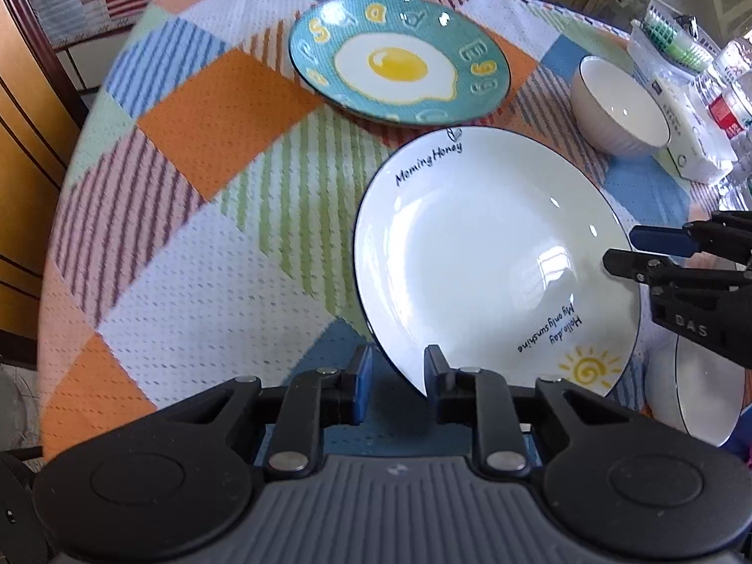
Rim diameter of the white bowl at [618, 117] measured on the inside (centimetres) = 11.1
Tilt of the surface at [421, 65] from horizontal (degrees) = 0
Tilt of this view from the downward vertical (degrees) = 20
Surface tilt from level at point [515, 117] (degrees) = 0
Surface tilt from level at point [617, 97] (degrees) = 42
